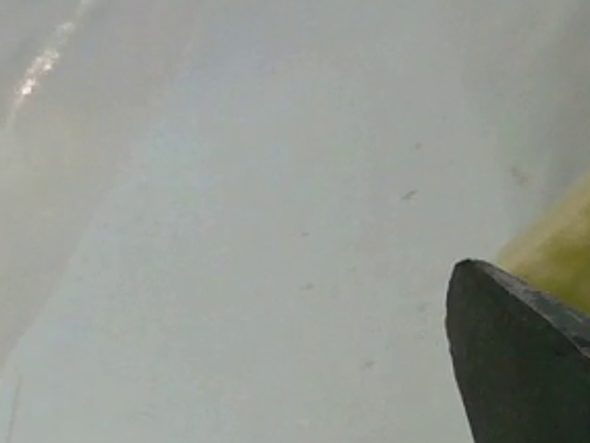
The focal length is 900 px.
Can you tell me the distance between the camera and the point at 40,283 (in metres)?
0.379

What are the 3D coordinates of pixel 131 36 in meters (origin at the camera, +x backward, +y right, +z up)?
(-0.375, -0.070, 0.079)

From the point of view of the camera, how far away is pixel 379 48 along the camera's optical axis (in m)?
0.340

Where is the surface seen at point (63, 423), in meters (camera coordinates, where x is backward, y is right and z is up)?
(-0.369, -0.097, -0.084)

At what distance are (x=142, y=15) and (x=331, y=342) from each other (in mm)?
158

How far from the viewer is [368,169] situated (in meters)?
0.337

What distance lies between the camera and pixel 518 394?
125 mm

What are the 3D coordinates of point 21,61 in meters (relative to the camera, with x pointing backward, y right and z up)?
(-0.391, -0.124, 0.073)

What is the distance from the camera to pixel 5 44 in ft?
1.295

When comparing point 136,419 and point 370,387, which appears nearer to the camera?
point 370,387

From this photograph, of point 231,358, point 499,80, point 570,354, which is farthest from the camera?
point 231,358

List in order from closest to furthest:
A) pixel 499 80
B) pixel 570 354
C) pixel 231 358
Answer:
pixel 570 354
pixel 499 80
pixel 231 358

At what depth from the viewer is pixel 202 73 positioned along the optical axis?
36.3 cm

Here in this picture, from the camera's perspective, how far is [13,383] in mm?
378

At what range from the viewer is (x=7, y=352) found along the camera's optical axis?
1.250ft

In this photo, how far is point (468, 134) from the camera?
0.327 metres

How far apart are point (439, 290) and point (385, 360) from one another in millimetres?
32

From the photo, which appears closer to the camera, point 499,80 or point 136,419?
point 499,80

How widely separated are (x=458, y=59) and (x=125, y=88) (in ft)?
0.452

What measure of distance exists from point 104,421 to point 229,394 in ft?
0.186

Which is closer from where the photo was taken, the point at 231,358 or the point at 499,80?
the point at 499,80

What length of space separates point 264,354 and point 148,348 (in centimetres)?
5.0

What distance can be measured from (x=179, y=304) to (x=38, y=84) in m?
0.121
